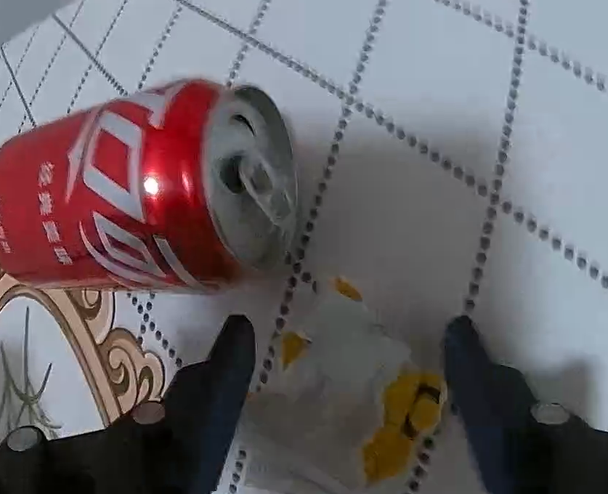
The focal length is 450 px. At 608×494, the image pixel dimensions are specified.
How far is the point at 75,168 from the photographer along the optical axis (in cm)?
11.0

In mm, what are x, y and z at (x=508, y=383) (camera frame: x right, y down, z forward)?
(43, 30, 86)

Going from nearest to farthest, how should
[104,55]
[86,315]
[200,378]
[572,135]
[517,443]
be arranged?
[517,443] < [200,378] < [572,135] < [86,315] < [104,55]

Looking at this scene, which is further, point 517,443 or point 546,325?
point 546,325

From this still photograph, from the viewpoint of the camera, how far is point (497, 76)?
0.441 feet

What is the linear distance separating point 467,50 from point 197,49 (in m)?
0.123

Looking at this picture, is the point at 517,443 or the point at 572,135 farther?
the point at 572,135

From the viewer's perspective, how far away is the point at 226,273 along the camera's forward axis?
111 mm

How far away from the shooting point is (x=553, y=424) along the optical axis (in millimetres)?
72

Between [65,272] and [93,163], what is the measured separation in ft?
0.121

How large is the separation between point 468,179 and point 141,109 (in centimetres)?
9.8

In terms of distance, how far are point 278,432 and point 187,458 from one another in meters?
0.068

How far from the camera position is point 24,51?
0.929ft

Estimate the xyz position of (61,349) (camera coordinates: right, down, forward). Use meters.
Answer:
(-0.117, 0.051, 0.189)

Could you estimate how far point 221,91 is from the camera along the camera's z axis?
0.362 feet

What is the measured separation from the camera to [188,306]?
0.164m

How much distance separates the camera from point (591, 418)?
103 mm

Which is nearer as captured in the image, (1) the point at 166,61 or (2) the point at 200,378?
(2) the point at 200,378

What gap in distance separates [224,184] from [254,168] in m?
0.014

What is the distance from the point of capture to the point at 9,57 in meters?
0.295

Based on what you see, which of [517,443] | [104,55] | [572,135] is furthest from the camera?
[104,55]

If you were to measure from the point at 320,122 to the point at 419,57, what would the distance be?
0.143 ft

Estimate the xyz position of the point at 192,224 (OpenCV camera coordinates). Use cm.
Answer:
(-2.6, -0.5, 10.1)
